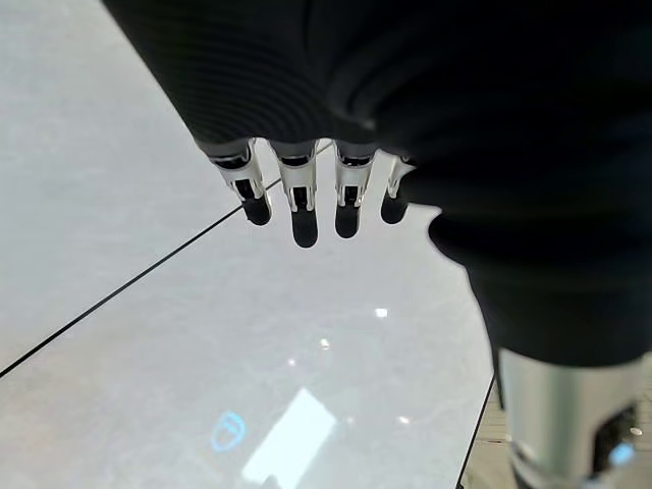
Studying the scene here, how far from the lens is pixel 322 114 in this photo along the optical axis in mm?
75

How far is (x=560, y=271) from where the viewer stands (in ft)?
0.17

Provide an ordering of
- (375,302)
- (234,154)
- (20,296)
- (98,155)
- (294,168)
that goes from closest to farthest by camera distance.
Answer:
(234,154) → (294,168) → (20,296) → (98,155) → (375,302)

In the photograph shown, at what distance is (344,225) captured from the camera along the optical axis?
0.19 m

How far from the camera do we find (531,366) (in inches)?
2.59

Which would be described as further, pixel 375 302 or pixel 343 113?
pixel 375 302

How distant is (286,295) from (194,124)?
44.6cm

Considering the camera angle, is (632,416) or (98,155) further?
(98,155)

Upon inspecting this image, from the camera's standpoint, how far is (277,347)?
1.579 feet

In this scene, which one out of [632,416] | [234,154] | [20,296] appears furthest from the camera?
[20,296]

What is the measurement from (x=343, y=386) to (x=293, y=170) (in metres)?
0.44

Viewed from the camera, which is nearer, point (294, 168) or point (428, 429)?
point (294, 168)

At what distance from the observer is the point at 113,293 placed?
413mm

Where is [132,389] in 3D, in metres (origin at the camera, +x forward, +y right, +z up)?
(0.385, -0.240, -0.152)

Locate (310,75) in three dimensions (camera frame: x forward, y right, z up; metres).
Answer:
(0.063, -0.005, 0.037)

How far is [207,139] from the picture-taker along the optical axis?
0.284 feet

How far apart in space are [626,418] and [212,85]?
0.355 feet

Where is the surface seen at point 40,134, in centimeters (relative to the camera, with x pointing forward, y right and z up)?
(43.6, -40.2, 17.6)

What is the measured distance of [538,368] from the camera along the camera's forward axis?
0.213ft

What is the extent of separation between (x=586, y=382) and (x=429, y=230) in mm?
42

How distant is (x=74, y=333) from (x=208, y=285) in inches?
6.29

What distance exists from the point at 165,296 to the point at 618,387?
47.3cm

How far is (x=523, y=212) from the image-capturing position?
0.05 metres
